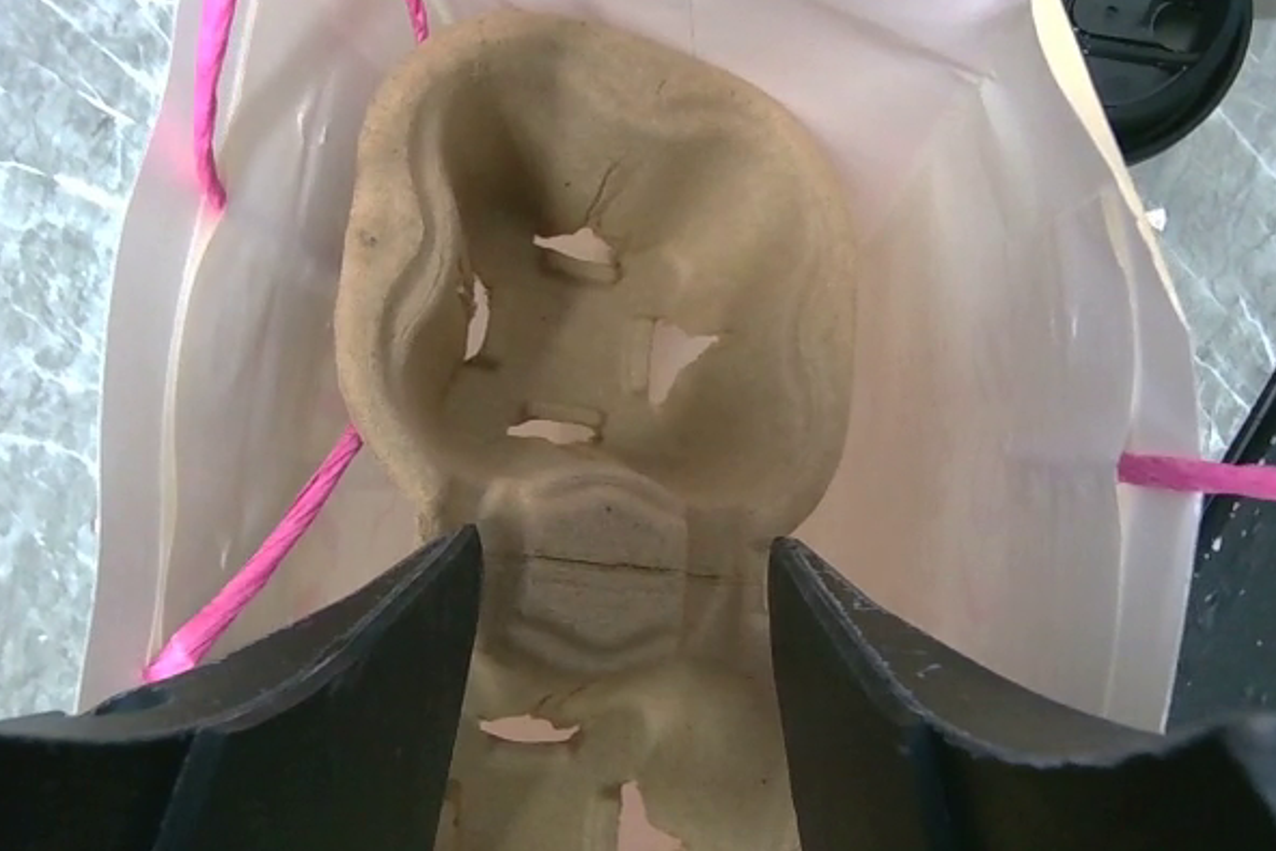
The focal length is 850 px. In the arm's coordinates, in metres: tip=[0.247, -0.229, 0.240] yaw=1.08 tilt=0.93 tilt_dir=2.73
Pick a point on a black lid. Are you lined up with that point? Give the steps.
Black lid: pixel (1160, 3)
Spot straight below the gripper: (623, 555)
Gap right in the image ≈ 0.146 m
Gap up in the image ≈ 0.163 m
Image right, in the arm's axes = (cos(yaw), sin(yaw)) = (cos(1.08), sin(1.08)) = (0.471, 0.882)
Image up, in the arm's axes = (-sin(yaw), cos(yaw)) = (-0.882, 0.471)
Move = gap right * image right + gap up * image up = 0.146 * (0.471, 0.882) + 0.163 * (-0.882, 0.471) = (-0.075, 0.206) m
Target = tip + move = (0.247, -0.229) + (-0.075, 0.206) = (0.172, -0.023) m
Distance to move = sqrt((-0.075)^2 + 0.206^2) = 0.219 m
Lined up (within 0.02 m)? 0.219 >= 0.02, so no
